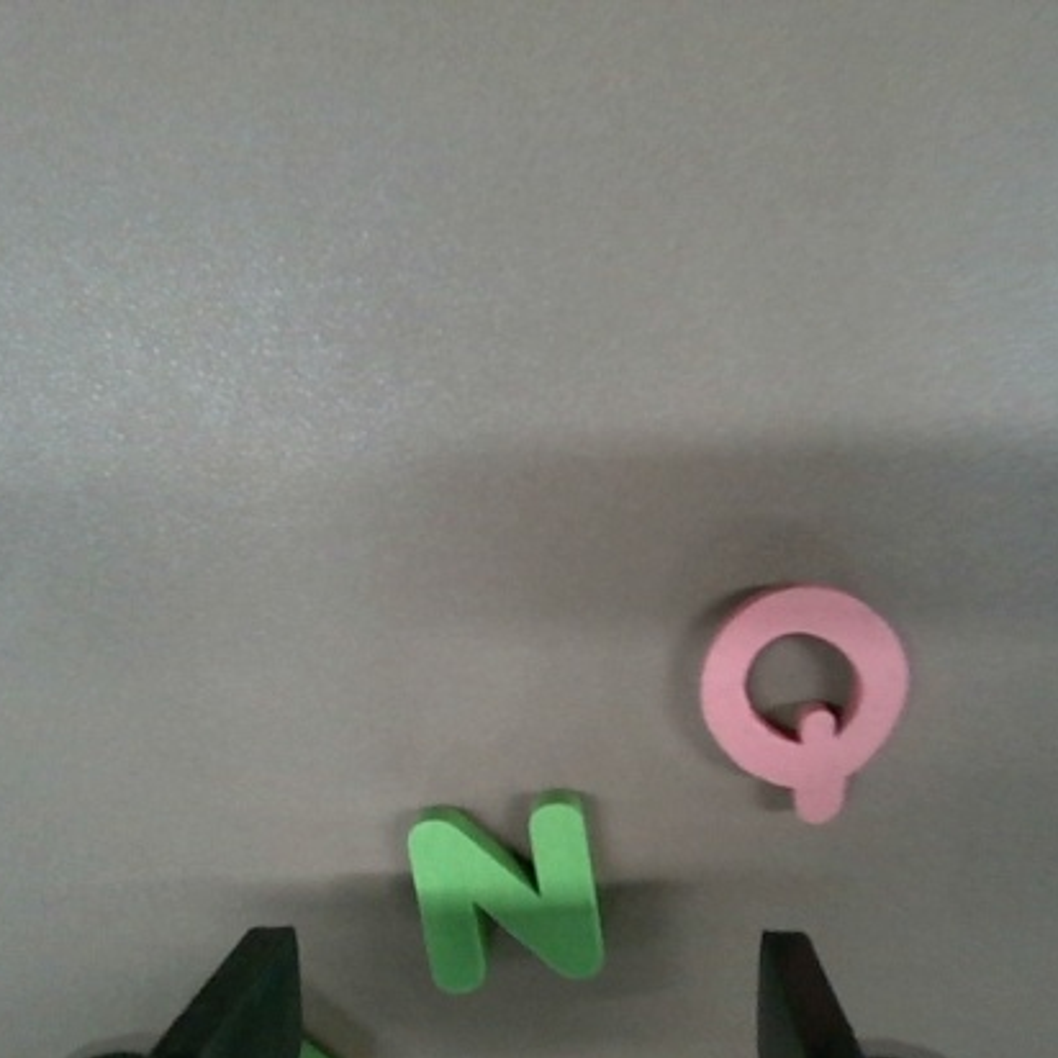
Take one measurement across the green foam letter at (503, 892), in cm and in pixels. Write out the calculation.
Real span ≈ 3.0 cm
Opposite edges: (418, 904), (594, 881)
Span in pixels = √((594 − 418)² + (904 − 881)²) = 177 px
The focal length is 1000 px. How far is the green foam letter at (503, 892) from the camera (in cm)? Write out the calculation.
Depth = focal length × real span ÷ span in pixels = 1000 × 3.0 ÷ 177 = 16.9 cm
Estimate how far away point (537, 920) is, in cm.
16.9
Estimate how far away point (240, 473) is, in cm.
16.2
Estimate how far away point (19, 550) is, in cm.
16.5
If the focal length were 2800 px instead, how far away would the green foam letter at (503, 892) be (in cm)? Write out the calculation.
Depth = focal length × real span ÷ span in pixels = 2800 × 3.0 ÷ 177 = 47.5 cm
